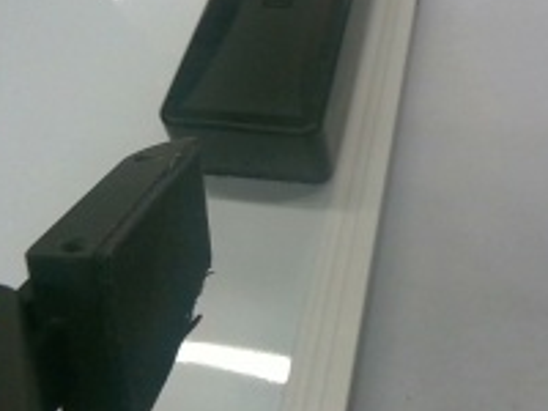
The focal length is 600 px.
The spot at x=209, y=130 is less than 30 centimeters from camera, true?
yes

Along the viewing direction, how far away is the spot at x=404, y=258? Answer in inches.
7.3 inches

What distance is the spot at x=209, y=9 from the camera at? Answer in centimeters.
20.6 centimeters

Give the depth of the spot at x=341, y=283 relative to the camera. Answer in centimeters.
17.7 centimeters

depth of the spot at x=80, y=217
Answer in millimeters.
81 millimeters

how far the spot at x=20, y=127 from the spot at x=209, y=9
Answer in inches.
3.4 inches

